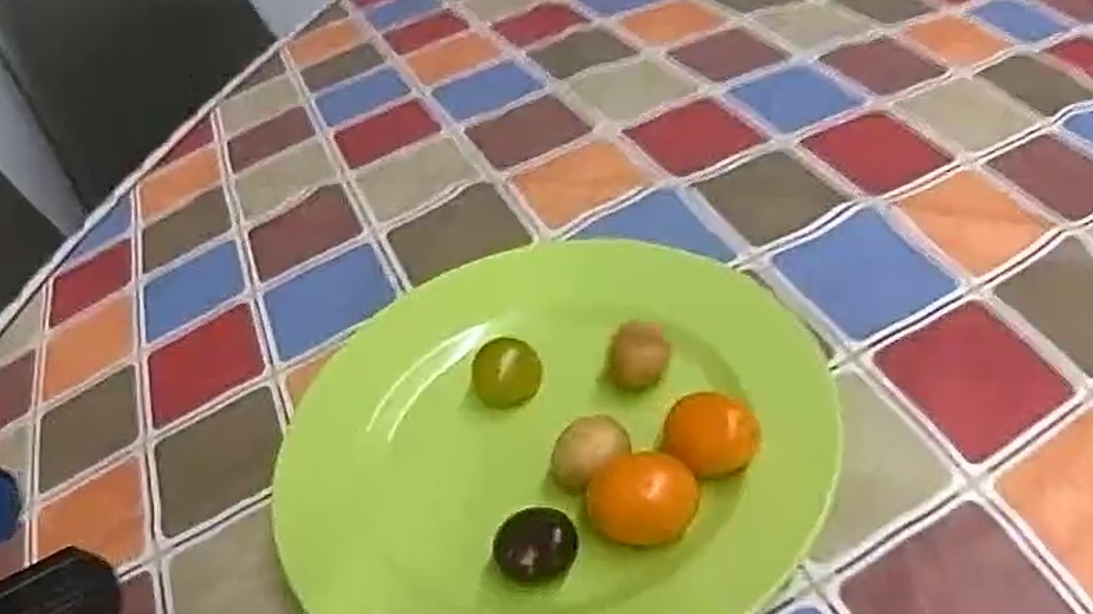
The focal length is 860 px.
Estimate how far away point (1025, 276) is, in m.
0.361
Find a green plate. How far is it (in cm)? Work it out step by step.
Position in the image: (400, 478)
Edges: (278, 545), (837, 401)
Size in pixels = sqrt((837 - 278)^2 + (545 - 401)^2) = 577 px
True size: about 21.9 cm
Depth = focal length * true size / size in pixels = 860 * 21.9 / 577 = 32.6 cm
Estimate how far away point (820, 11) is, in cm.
57.4
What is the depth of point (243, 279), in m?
0.475
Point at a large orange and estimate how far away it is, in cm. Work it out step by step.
Position in the image: (638, 496)
Edges: (586, 499), (698, 499)
Size in pixels = 698 - 586 = 112 px
True size: about 3.8 cm
Depth = focal length * true size / size in pixels = 860 * 3.8 / 112 = 29.2 cm
